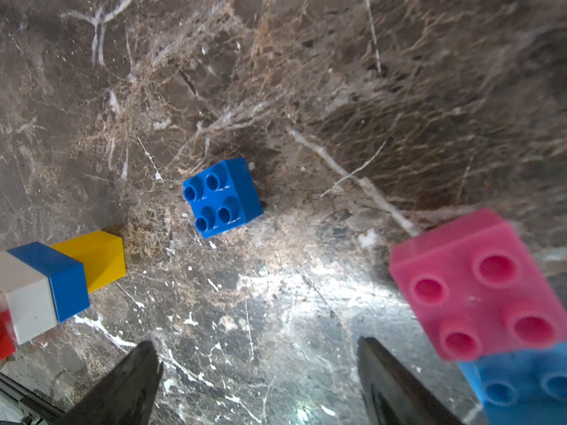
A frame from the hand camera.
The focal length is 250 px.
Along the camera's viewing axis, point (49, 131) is 20.1 centimeters out.
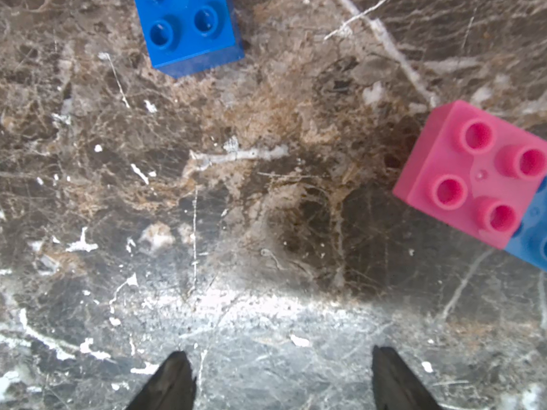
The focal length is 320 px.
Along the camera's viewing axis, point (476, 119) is 8.5 centimeters out.
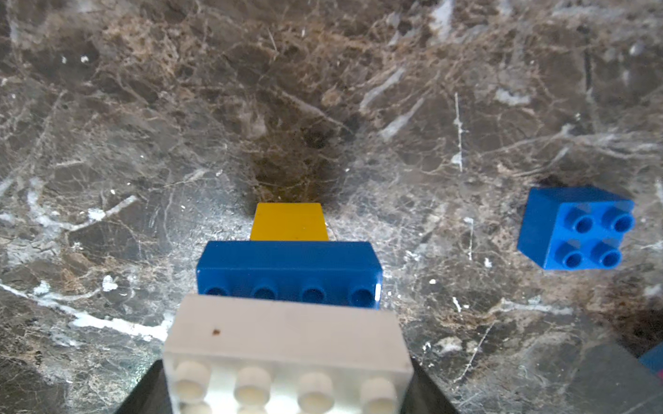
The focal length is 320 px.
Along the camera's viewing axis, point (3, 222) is 14.1 centimeters out.
